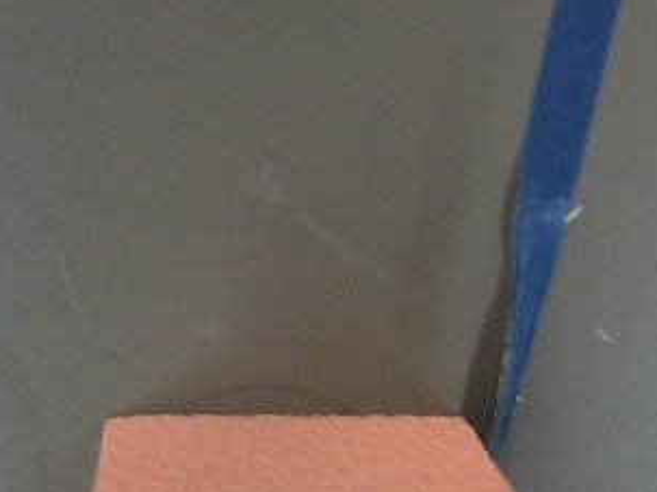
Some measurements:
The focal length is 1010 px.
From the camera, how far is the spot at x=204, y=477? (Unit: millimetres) 135mm
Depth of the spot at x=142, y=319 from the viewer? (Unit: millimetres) 159mm
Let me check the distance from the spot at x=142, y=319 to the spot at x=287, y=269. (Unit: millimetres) 25mm
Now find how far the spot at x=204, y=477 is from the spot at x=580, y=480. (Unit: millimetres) 71mm
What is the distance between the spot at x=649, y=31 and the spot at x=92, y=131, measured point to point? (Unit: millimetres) 86mm
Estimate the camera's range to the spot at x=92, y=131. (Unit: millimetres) 153mm
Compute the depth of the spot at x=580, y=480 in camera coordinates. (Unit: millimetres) 174mm
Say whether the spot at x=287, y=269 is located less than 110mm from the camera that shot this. no
